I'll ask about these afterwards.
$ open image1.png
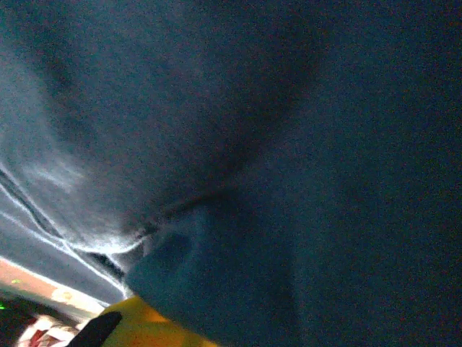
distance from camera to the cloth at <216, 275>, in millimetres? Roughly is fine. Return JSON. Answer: {"result_mm": 80}
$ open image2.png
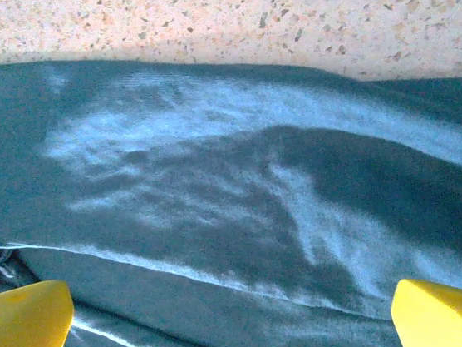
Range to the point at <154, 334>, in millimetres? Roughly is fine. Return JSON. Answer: {"result_mm": 194}
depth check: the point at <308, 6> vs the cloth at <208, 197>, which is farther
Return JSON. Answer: {"result": "cloth at <208, 197>"}
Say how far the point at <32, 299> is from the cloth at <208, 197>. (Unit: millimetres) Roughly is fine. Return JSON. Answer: {"result_mm": 91}
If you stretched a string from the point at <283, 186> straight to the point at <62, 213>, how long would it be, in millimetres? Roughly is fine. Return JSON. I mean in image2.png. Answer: {"result_mm": 153}
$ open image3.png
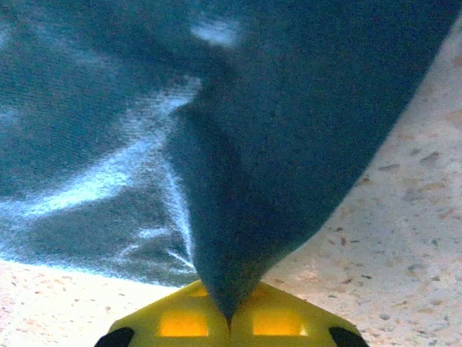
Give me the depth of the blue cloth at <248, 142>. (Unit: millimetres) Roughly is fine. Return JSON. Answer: {"result_mm": 66}
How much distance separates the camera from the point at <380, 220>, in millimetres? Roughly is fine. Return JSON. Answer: {"result_mm": 67}
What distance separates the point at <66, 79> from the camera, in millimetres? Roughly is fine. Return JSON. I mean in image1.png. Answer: {"result_mm": 84}
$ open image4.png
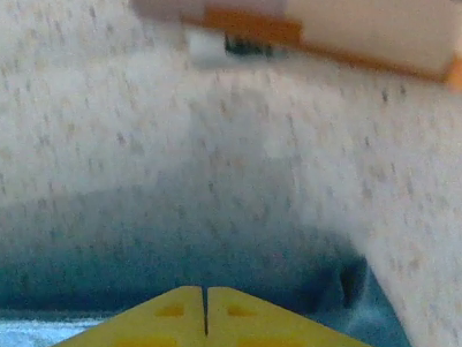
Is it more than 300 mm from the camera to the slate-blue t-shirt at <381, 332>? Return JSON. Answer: {"result": false}
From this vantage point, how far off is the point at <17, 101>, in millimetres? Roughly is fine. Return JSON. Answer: {"result_mm": 166}
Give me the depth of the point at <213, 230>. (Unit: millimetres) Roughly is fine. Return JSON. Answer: {"result_mm": 173}
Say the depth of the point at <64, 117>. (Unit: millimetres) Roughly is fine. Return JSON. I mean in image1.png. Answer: {"result_mm": 91}
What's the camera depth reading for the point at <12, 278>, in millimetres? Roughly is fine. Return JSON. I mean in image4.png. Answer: {"result_mm": 175}
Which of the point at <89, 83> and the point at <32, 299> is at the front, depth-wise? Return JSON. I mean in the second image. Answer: {"result": "point at <32, 299>"}
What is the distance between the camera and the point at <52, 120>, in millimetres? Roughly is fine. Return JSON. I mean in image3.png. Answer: {"result_mm": 70}
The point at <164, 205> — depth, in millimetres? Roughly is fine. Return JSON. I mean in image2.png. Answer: {"result_mm": 173}
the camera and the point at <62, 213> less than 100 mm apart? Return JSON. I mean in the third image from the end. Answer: {"result": false}
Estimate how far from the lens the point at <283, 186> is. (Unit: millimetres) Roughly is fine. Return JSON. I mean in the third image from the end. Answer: {"result_mm": 141}
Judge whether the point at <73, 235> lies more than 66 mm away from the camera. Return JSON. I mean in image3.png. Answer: {"result": true}
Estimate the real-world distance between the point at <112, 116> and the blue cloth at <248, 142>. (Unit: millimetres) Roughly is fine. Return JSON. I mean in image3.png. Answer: {"result_mm": 30}
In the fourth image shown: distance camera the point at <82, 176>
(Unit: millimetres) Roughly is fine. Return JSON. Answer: {"result_mm": 170}
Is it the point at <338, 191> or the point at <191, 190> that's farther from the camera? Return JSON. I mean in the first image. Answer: {"result": "point at <191, 190>"}
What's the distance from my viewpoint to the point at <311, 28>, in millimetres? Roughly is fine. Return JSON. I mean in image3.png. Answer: {"result_mm": 51}
